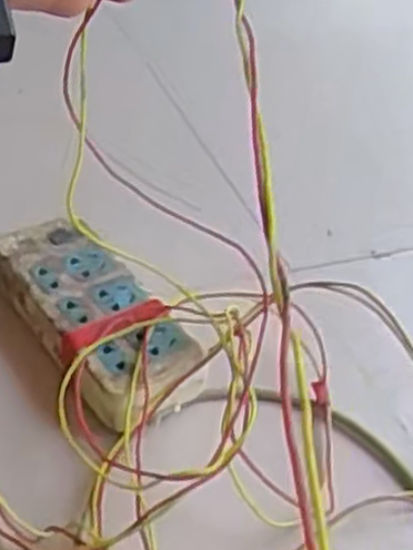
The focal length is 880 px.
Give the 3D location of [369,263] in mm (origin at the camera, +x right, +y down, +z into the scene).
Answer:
(133, -10, 724)

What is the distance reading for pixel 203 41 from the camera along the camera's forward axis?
74.4 cm

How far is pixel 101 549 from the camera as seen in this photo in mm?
477

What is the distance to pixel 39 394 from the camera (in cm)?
58.0

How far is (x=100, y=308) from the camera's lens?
1.962 feet

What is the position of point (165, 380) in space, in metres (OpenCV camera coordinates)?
(-0.025, 0.066, 0.552)

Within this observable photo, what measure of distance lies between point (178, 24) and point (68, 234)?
21.5 centimetres

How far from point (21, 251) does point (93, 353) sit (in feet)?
0.39

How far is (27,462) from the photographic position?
56.2 centimetres

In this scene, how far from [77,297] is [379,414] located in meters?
0.22

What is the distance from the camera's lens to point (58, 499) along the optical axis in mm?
542

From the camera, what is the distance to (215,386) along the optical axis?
0.59m

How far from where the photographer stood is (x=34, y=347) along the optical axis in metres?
0.60

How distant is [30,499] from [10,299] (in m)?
0.15

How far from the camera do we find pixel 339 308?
56.9 centimetres

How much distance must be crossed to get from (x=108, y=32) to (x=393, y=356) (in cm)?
39.3

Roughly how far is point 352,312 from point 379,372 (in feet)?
0.15

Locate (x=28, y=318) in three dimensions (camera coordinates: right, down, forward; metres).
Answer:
(-0.125, 0.030, 0.620)
